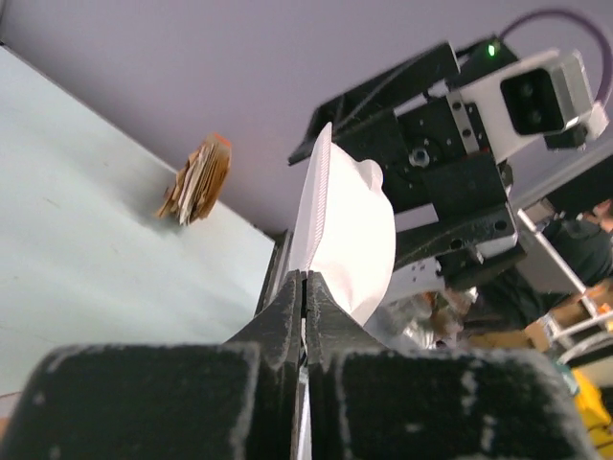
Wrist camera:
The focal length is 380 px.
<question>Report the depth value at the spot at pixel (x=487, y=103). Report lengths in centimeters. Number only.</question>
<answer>25.9</answer>
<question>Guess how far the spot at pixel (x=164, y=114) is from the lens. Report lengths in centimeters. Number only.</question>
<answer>80.3</answer>
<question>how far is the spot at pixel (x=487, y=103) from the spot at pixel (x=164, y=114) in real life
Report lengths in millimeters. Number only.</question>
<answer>717</answer>
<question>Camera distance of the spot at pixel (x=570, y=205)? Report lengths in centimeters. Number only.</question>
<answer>90.3</answer>
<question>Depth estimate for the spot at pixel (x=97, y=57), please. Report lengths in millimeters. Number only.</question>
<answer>744</answer>
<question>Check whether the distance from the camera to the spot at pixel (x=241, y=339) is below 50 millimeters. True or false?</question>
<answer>false</answer>
